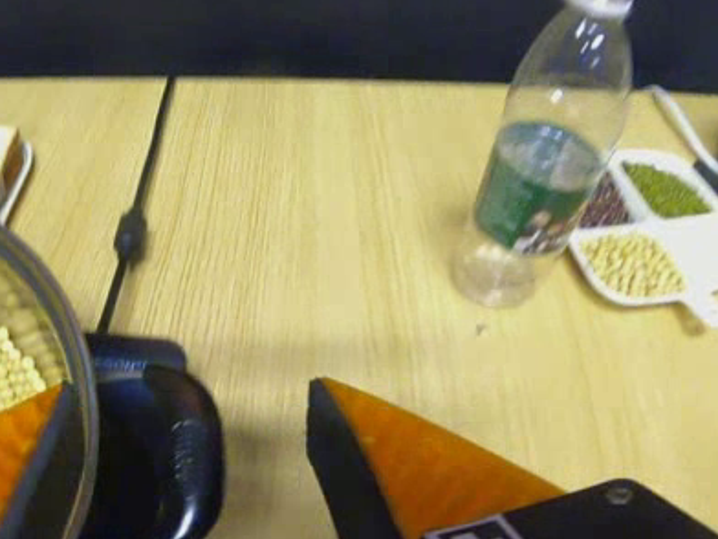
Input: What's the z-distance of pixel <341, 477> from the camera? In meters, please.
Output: Around 0.125 m.
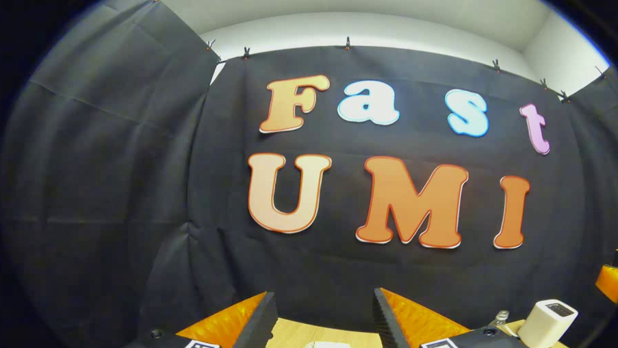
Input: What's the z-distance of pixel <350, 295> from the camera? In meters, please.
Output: Around 0.610 m.
